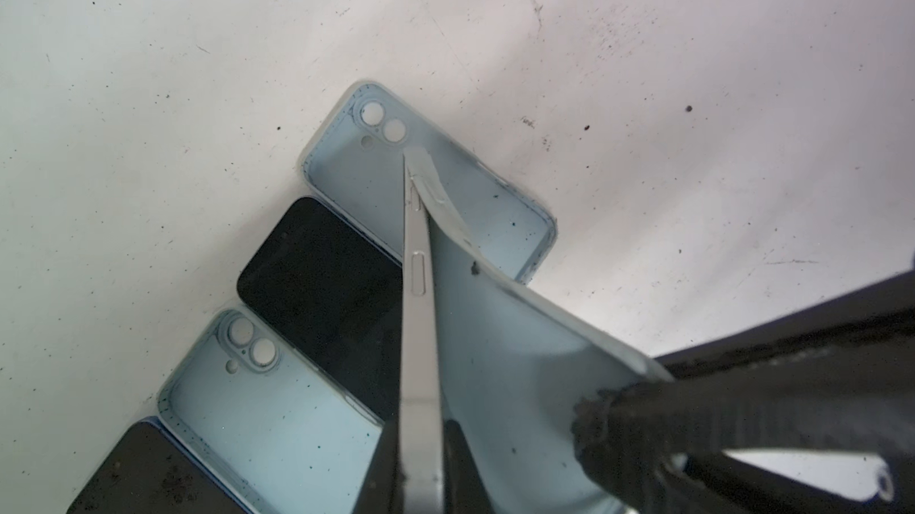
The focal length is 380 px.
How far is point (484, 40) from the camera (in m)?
0.25
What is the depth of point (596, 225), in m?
0.23
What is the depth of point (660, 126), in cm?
24.2
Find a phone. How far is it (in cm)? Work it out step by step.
Position in the image: (319, 280)
Opposite edges: (305, 356), (388, 256)
Apparent size = sqrt((388 - 305)^2 + (356 - 256)^2) = 130 px
Physical size ≈ 7.1 cm
Distance from the camera = focal length * physical size / apparent size = 380 * 7.1 / 130 = 20.8 cm
